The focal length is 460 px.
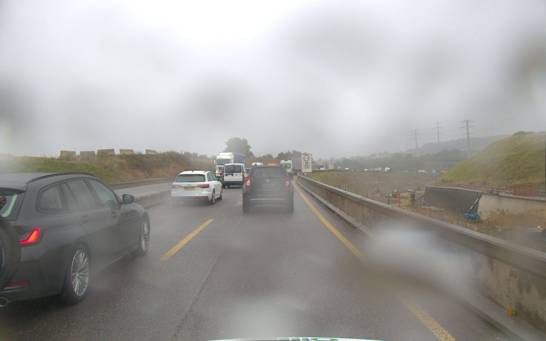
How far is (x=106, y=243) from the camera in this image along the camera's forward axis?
6279 millimetres

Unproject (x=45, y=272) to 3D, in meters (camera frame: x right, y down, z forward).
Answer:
(-2.21, 0.95, 4.38)

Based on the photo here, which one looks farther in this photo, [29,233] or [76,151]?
[76,151]

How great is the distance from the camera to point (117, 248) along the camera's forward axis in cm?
660

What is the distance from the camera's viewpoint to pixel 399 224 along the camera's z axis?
24.2 feet

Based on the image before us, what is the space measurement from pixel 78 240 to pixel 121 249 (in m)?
1.61

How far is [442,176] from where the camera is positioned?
7.03 m

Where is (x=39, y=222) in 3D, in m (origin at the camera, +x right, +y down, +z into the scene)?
(-2.30, 0.50, 4.43)

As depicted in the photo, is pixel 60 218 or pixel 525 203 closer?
pixel 60 218

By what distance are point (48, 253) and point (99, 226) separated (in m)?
1.40

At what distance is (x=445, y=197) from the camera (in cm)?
707

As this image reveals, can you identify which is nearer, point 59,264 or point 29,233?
point 29,233

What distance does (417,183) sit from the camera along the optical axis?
859 cm

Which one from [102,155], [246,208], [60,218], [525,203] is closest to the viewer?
[60,218]

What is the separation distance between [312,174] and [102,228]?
47366 mm

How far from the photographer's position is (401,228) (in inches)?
293

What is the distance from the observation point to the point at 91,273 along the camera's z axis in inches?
189

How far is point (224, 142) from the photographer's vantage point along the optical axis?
50.0 feet

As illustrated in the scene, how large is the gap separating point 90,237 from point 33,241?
921 millimetres

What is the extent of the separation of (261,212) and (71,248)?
1088 centimetres

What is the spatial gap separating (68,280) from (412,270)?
4.73 meters

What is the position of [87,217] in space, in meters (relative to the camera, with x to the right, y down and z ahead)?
(-2.25, 0.56, 5.43)

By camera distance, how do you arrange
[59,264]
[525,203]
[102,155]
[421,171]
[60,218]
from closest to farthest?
1. [59,264]
2. [60,218]
3. [421,171]
4. [102,155]
5. [525,203]
